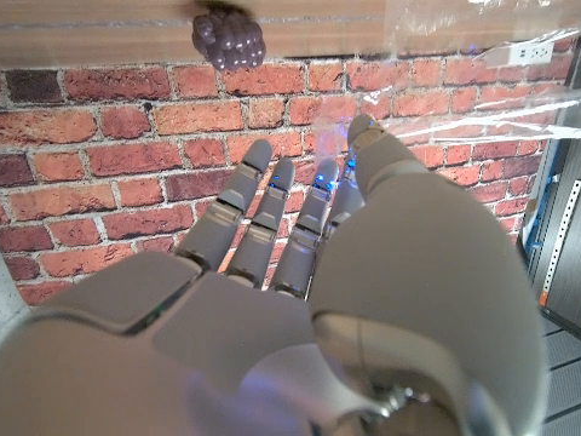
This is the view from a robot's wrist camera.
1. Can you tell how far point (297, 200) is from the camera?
0.72m
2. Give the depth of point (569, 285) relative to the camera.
1.68m
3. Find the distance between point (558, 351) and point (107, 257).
2.43m
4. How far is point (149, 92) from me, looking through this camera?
0.59m
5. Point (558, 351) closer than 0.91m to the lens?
No
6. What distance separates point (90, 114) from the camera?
0.58m
